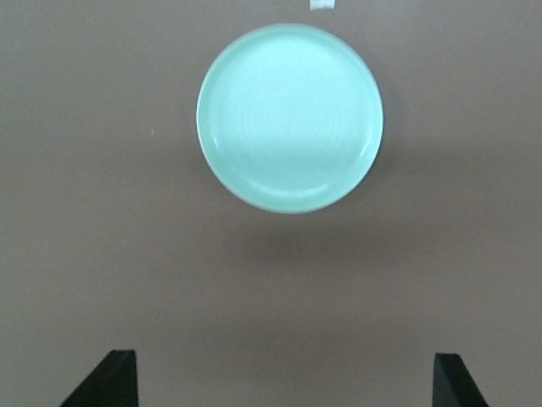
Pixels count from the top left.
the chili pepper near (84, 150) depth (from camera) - Chili pepper not found.
green plate position in the image - (288, 118)
